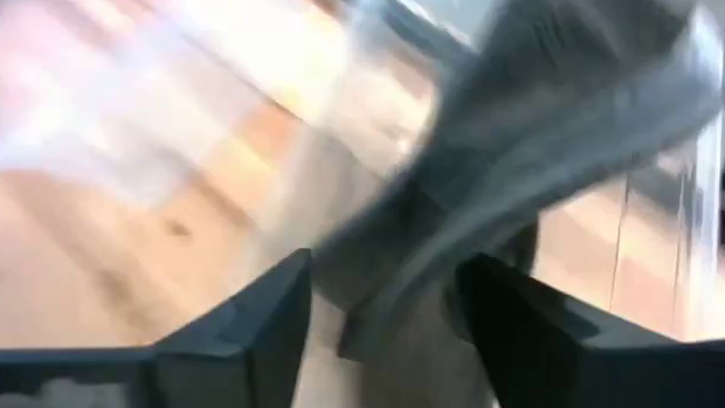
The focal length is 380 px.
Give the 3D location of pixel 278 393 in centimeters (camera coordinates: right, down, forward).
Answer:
(-1.7, 3.8, 7.5)

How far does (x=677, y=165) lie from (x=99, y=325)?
49.9cm

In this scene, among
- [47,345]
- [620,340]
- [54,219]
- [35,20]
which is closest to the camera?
[620,340]

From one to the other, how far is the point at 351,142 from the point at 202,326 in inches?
11.30

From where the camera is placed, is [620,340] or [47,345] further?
[47,345]

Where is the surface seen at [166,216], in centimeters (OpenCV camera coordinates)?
(-16.8, 1.1, 32.1)

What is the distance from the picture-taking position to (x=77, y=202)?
0.33 metres

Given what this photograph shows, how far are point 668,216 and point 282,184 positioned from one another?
1.061ft

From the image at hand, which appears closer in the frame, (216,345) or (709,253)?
(216,345)

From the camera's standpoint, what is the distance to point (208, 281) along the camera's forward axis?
30.4 cm

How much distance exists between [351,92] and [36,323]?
12.80 inches

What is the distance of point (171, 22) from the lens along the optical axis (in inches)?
15.23

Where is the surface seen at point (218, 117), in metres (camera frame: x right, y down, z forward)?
(-0.134, -0.080, 0.351)

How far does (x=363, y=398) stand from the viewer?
0.901 feet

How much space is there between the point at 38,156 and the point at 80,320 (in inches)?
6.42

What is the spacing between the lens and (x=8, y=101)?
0.36 meters

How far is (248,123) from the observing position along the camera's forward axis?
1.142 ft

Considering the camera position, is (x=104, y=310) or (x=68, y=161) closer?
(x=104, y=310)

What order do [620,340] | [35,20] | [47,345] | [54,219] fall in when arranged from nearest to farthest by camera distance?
1. [620,340]
2. [47,345]
3. [54,219]
4. [35,20]

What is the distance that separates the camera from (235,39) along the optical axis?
1.244 ft

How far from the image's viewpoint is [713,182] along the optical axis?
1.053 ft

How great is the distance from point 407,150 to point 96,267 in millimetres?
281

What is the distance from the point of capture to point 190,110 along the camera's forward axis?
1.160 feet
